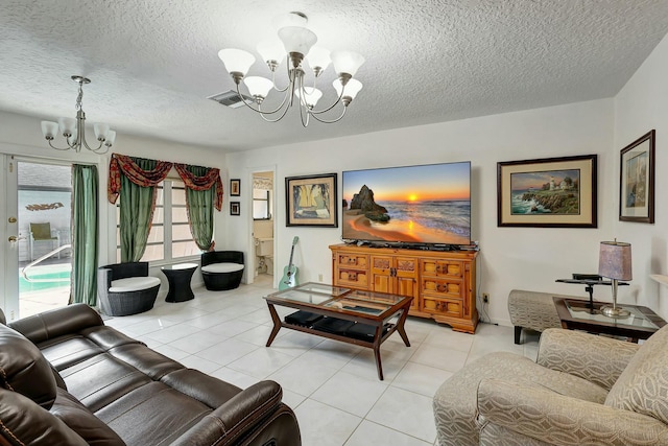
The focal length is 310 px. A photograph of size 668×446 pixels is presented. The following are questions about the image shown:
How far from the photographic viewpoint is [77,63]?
230 cm

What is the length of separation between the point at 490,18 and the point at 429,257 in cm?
235

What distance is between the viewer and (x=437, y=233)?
3732 millimetres

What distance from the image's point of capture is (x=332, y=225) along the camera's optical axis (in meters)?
4.79

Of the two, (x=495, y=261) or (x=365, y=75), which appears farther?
(x=495, y=261)

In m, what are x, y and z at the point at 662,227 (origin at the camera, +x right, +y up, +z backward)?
(2.11, -0.03, -2.03)

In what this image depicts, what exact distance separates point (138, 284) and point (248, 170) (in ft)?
8.44

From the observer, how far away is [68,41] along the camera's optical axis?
2.01 m

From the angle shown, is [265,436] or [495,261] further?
[495,261]

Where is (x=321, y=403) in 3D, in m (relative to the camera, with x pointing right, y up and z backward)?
(-0.08, -1.24, -2.16)

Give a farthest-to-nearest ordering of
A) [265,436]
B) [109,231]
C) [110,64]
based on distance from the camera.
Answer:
[109,231], [110,64], [265,436]

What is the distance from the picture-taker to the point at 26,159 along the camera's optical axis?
364 cm

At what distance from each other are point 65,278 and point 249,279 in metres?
2.61

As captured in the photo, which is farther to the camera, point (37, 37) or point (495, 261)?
point (495, 261)

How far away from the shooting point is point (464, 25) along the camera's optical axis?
188 cm

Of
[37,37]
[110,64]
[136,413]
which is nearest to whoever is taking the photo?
[136,413]

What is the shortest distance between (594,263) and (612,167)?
960 mm

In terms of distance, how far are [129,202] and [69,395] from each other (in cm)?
381

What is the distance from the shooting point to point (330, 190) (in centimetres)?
474

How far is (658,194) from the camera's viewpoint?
2.08 metres

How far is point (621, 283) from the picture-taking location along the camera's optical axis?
96.0 inches

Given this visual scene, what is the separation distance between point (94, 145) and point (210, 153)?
181 cm

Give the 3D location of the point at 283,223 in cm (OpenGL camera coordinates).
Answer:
(-86, 0, -532)
